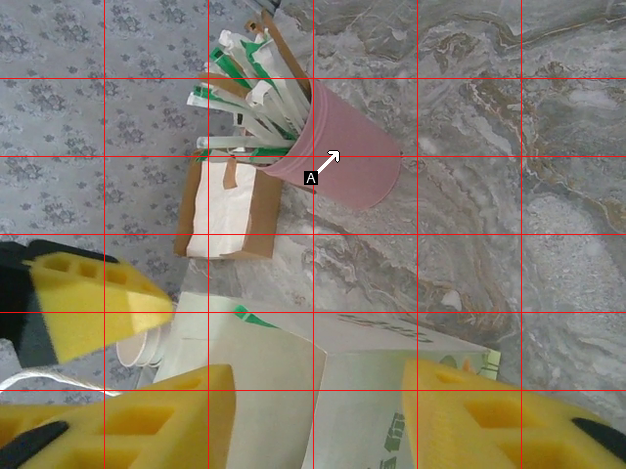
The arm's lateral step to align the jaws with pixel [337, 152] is 24 mm to the right.
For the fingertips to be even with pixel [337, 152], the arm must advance 316 mm.
